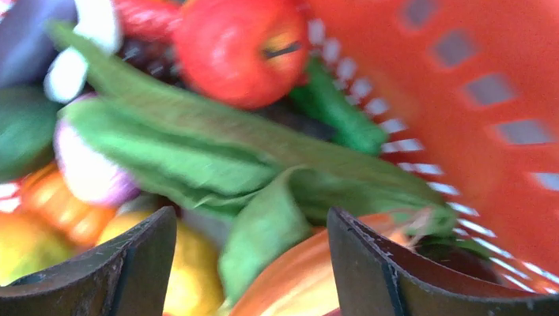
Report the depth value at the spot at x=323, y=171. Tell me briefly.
Roughly 19.1 centimetres.
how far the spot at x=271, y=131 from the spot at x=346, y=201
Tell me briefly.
5.9 centimetres or so.
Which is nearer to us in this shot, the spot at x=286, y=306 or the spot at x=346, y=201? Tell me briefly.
the spot at x=286, y=306
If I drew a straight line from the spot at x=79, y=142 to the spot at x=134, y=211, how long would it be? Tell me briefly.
Best guess: 6.2 centimetres.
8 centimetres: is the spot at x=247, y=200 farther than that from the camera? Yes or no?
Yes.
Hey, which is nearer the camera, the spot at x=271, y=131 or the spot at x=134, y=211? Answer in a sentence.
The closer one is the spot at x=271, y=131.
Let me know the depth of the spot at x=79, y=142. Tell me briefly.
Roughly 19.7 centimetres.
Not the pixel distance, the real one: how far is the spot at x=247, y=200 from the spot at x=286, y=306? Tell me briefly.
~6.7 centimetres
